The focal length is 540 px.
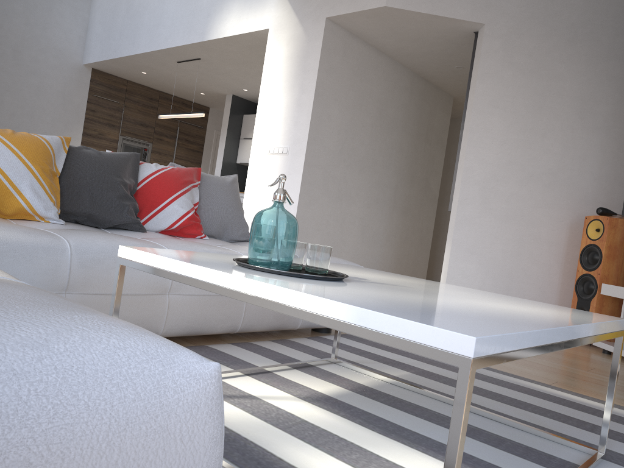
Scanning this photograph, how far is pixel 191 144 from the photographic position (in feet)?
31.8

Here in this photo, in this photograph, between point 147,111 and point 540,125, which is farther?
point 147,111

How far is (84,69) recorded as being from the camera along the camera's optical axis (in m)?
8.12

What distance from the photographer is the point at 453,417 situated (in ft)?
2.78

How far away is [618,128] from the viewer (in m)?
4.63

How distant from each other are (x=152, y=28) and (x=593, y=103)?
5205mm

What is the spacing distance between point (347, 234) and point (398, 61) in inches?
77.6

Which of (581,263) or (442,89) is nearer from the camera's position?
(581,263)

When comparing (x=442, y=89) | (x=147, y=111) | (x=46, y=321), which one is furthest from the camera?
(x=147, y=111)

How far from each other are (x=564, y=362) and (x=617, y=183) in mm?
2120

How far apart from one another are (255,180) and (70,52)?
14.8ft

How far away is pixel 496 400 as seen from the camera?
214cm

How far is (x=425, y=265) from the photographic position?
22.3 ft

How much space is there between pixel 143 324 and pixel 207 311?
0.30m

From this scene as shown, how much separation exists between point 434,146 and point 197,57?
3.17m

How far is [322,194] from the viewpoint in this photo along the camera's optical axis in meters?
5.17

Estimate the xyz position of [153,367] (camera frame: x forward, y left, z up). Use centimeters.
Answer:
(57, 17, -14)

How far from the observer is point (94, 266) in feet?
6.22

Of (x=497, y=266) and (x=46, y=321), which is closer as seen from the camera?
(x=46, y=321)

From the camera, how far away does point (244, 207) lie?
17.7ft

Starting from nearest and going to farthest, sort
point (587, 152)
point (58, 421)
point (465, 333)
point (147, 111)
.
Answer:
point (58, 421)
point (465, 333)
point (587, 152)
point (147, 111)

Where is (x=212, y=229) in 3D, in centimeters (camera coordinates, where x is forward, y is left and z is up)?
(310, 57, 3)

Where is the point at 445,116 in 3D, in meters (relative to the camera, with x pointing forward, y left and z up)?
(6.73, -1.66, 1.47)
